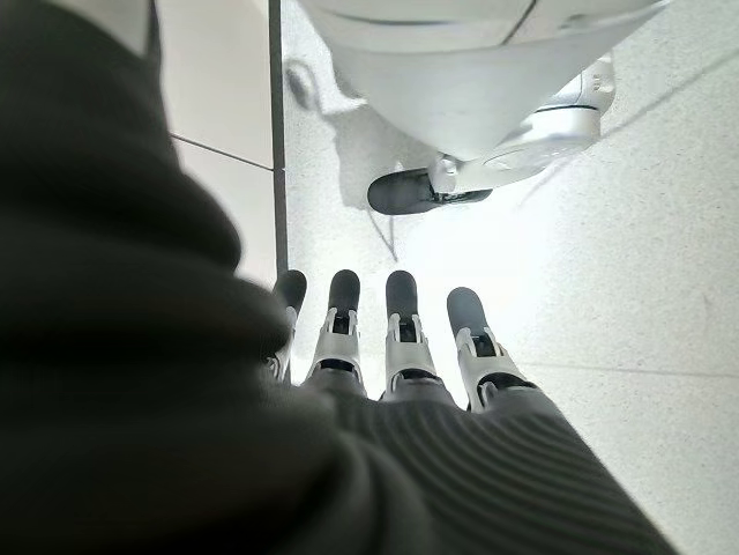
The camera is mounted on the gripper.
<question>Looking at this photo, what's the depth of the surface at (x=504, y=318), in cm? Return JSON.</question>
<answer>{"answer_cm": 54.9}</answer>
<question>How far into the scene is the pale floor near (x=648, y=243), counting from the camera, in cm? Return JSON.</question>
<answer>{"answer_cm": 47.8}</answer>
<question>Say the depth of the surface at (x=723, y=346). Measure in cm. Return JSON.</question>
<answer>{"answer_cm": 46.5}</answer>
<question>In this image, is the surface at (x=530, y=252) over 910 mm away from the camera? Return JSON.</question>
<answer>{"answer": false}</answer>
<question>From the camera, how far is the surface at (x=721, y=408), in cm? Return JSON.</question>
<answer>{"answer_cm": 47.3}</answer>
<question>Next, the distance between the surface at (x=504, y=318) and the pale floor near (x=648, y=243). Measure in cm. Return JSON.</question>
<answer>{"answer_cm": 21.7}</answer>
